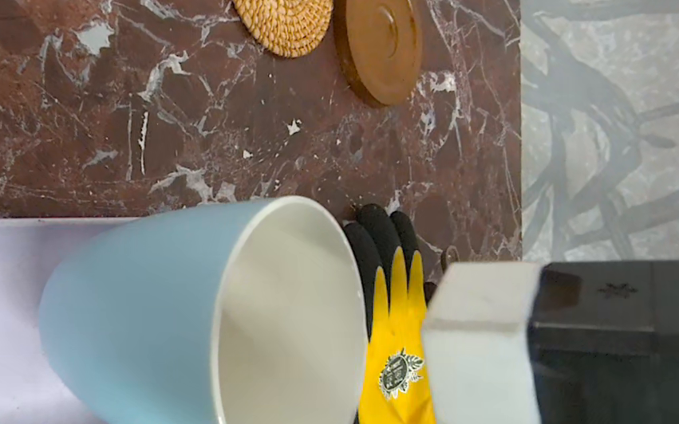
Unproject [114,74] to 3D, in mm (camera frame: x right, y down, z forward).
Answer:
(-115, -67, 259)

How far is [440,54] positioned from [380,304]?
0.25 meters

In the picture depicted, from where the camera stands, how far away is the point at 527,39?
0.79 metres

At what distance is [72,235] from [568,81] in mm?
676

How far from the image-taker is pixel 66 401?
9.06 inches

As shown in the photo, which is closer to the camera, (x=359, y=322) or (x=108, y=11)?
(x=359, y=322)

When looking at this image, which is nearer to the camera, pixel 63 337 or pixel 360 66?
pixel 63 337

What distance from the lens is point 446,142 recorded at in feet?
1.85

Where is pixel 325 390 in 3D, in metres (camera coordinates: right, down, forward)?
(-0.007, 0.059, 0.197)

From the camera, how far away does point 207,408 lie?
0.14m

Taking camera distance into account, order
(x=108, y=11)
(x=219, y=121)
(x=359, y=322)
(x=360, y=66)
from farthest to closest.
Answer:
(x=360, y=66), (x=219, y=121), (x=108, y=11), (x=359, y=322)

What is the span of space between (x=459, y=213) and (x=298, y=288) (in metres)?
0.40

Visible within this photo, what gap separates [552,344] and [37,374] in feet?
0.68

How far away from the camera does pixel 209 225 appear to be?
0.522 ft

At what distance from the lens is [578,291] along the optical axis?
0.12 meters

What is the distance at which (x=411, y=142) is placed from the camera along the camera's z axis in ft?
1.67

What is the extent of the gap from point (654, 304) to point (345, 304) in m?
0.10

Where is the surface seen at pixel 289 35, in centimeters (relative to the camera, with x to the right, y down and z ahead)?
(-3.6, -11.0, 36.8)

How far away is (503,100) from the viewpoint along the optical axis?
2.206ft

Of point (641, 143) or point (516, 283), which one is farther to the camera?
point (641, 143)

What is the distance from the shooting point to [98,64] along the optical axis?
0.25 meters

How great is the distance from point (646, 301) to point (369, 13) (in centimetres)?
36.2

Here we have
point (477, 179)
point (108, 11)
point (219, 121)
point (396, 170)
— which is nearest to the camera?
point (108, 11)
